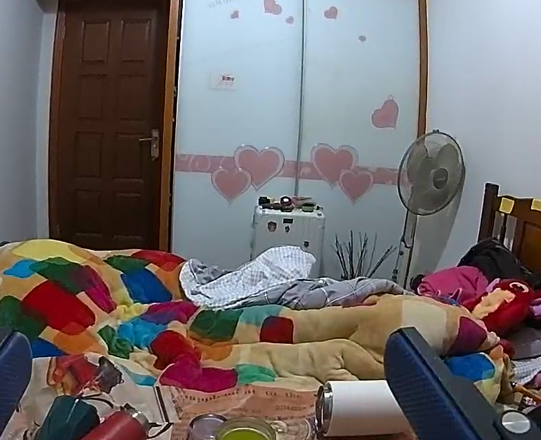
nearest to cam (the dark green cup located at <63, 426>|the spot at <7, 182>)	dark green cup located at <63, 426>
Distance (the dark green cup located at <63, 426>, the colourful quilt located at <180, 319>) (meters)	0.60
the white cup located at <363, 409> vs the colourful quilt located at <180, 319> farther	colourful quilt
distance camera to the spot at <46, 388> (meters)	0.68
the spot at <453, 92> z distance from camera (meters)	2.16
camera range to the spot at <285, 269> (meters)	1.27
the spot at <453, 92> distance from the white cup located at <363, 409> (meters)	2.10
